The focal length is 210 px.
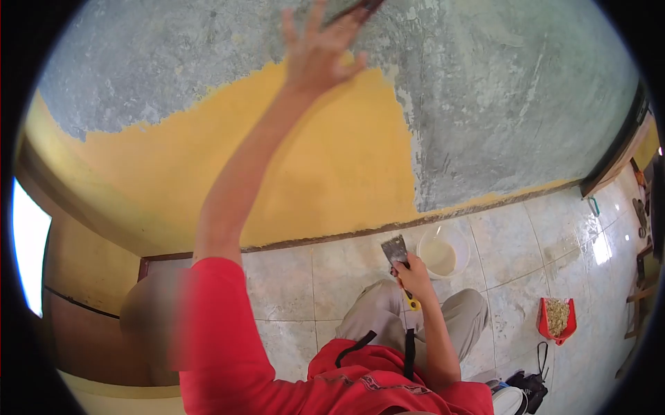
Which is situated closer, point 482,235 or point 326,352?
point 326,352

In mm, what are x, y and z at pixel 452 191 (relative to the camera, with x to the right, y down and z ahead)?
(412, -63, 710)

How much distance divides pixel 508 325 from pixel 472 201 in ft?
2.00

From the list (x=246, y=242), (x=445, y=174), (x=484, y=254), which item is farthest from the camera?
(x=246, y=242)

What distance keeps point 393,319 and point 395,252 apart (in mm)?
272

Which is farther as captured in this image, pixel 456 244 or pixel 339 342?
pixel 456 244

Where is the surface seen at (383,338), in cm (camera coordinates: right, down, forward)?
(12.8, 38.9, 54.7)

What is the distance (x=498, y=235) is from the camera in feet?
2.65

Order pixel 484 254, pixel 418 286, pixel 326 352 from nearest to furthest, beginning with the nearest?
pixel 418 286 → pixel 326 352 → pixel 484 254

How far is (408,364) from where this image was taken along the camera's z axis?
1.418ft

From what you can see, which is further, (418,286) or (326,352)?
(326,352)

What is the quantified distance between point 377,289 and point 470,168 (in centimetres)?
52.6

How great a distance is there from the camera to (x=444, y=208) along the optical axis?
0.83 m

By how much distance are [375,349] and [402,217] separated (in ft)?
1.77

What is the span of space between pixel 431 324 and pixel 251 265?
3.132 feet

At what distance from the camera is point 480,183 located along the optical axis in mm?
677

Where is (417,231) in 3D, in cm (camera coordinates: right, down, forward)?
(35.2, 10.2, 93.2)

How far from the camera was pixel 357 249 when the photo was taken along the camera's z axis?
978 mm

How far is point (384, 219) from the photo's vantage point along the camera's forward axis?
872 mm

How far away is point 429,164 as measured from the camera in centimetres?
56.3

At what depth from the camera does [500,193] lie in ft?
2.46

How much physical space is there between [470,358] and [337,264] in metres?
0.76

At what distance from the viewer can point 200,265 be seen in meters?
0.21
